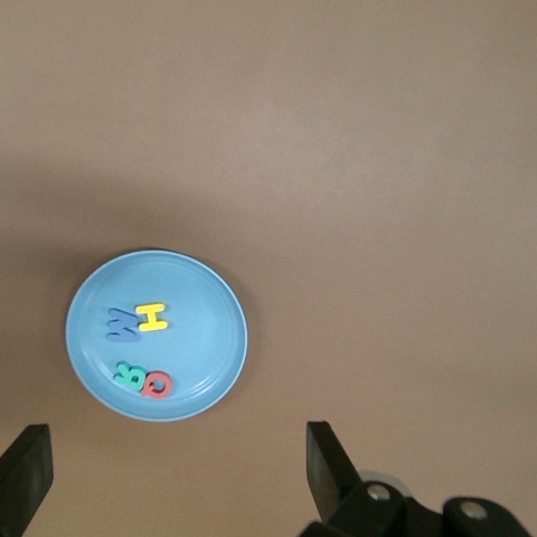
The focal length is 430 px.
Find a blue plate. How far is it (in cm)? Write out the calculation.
Pixel: (157, 332)
Edges: (66, 336), (246, 336)
Size in the image = 246 - 66 = 180 px
Actual size: about 19.7 cm
Depth = focal length * actual size / size in the image = 430 * 19.7 / 180 = 47.1 cm
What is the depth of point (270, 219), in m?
0.463
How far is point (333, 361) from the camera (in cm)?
49.8
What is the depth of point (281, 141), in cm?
44.4
